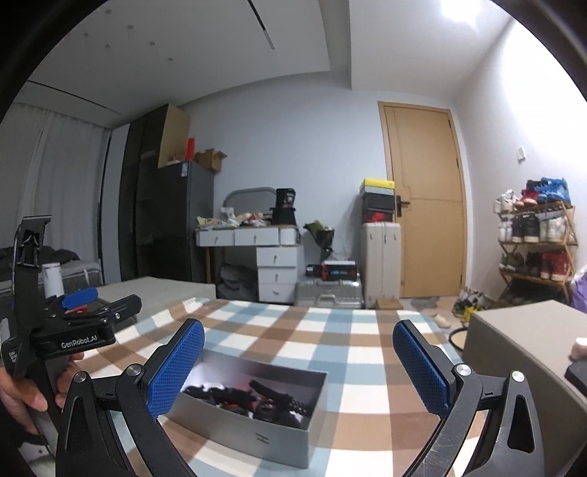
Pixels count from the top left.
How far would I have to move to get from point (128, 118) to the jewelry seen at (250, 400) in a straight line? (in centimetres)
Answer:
Estimated: 367.0 centimetres.
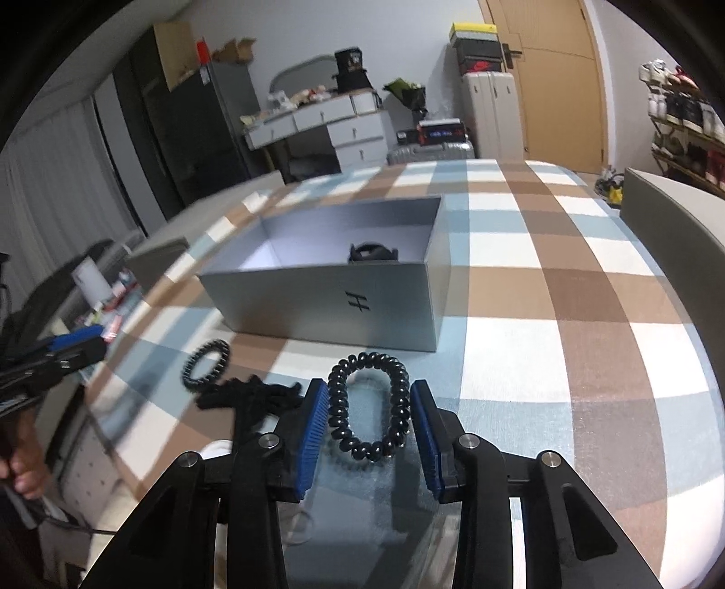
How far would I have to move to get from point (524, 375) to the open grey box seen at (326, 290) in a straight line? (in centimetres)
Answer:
Estimated: 12.2 centimetres.
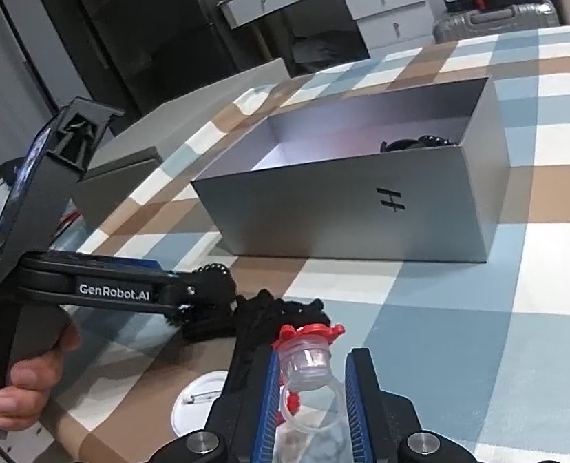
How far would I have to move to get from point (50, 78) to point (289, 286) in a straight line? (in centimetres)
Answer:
Estimated: 333.6 centimetres.
